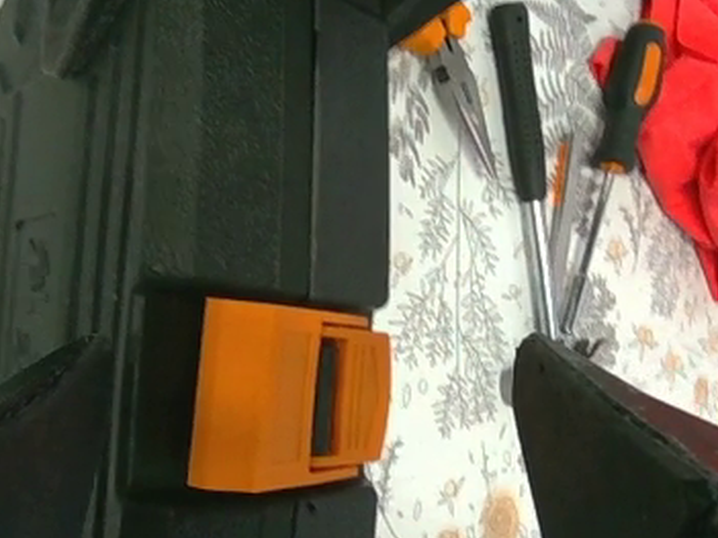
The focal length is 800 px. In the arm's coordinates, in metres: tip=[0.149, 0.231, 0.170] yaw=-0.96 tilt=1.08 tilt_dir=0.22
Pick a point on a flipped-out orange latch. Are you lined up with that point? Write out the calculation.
Flipped-out orange latch: pixel (291, 412)
Going straight down, the gripper lands at: (271, 350)
Offset right in the image ≈ 0.007 m
Offset up in the image ≈ -0.013 m
Image right, in the arm's axes = (cos(yaw), sin(yaw)) = (cos(-0.96), sin(-0.96)) = (0.574, -0.819)
Image up, in the arm's axes = (-sin(yaw), cos(yaw)) = (0.819, 0.574)
Move = offset right * image right + offset up * image up = 0.007 * (0.574, -0.819) + (-0.013) * (0.819, 0.574) = (-0.007, -0.013) m
Goal = tip + move = (0.149, 0.231) + (-0.007, -0.013) = (0.142, 0.218) m
Length of the move = sqrt((-0.007)^2 + (-0.013)^2) = 0.015 m
Lined up (within 0.02 m)? 0.015 < 0.02, so yes
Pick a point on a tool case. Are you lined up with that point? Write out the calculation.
Tool case: pixel (164, 183)
Going straight down, the gripper lands at: (271, 350)
Offset right in the image ≈ -0.018 m
Offset up in the image ≈ 0.033 m
Image right, in the arm's axes = (cos(yaw), sin(yaw)) = (cos(-0.96), sin(-0.96)) = (0.574, -0.819)
Image up, in the arm's axes = (-sin(yaw), cos(yaw)) = (0.819, 0.574)
Move = offset right * image right + offset up * image up = -0.018 * (0.574, -0.819) + 0.033 * (0.819, 0.574) = (0.017, 0.034) m
Goal = tip + move = (0.149, 0.231) + (0.017, 0.034) = (0.166, 0.265) m
Length of the move = sqrt(0.017^2 + 0.034^2) = 0.038 m
Lined up (within 0.02 m)? 0.038 >= 0.02, so no
